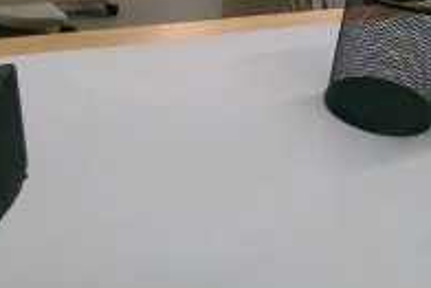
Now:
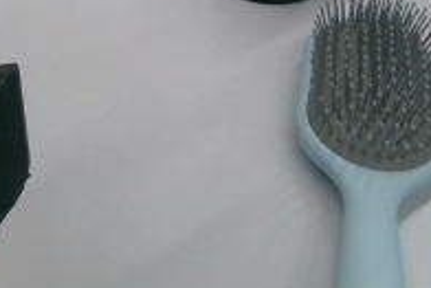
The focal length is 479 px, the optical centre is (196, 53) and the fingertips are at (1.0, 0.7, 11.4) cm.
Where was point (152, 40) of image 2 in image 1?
[270, 148]
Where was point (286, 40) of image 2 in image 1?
[397, 167]
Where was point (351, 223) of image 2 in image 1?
out of view
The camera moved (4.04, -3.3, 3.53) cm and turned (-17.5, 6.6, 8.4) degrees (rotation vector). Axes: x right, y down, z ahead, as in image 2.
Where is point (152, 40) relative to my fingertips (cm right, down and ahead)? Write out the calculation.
Match in image 1: (270, 148)
Lens distortion: small
Corrected for the turn = (270, 148) rotated by (17.5, -6.6, -8.4) degrees = (216, -7)
Disparity in x = 216 - 152 = 64 px
Pixels from centre = 216 - 196 = 20 px
Depth = (focal length * move right - pixels from centre * move ahead) / disparity = (479 * 4.04 - 20 * 3.53) / 64 = (1935.16 - 70.6) / 64 = 1864.56 / 64 = 29.1 cm
Right of the camera = (x - centre x) * depth / focal length = (152 - 196) * 29.1 / 479 = -2.7 cm
Down from the camera = (y - centre y) * depth / focal length = (40 - 53) * 29.1 / 479 = -0.8 cm
Offset = (right, down, depth) - fingertips = (-2.7, -0.8, 29.1) - (1.0, 0.7, 11.4) = (-3.7, -1.5, 17.7) cm
Between the fingers? no
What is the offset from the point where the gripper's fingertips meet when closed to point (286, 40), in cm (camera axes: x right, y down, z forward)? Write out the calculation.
Match in image 1: (397, 167)
Lens distortion: small
Corrected for the turn = (397, 167) rotated by (17.5, -6.6, -8.4) degrees = (335, -7)
Disparity in x = 335 - 286 = 49 px
Pixels from centre = 335 - 196 = 139 px
Depth = (focal length * move right - pixels from centre * move ahead) / disparity = (479 * 4.04 - 139 * 3.53) / 49 = (1935.16 - 490.67) / 49 = 1444.49 / 49 = 29.5 cm
Right of the camera = (x - centre x) * depth / focal length = (286 - 196) * 29.5 / 479 = 5.5 cm
Down from the camera = (y - centre y) * depth / focal length = (40 - 53) * 29.5 / 479 = -0.8 cm
Offset = (right, down, depth) - fingertips = (5.5, -0.8, 29.5) - (1.0, 0.7, 11.4) = (4.5, -1.5, 18.1) cm
Between the fingers? no
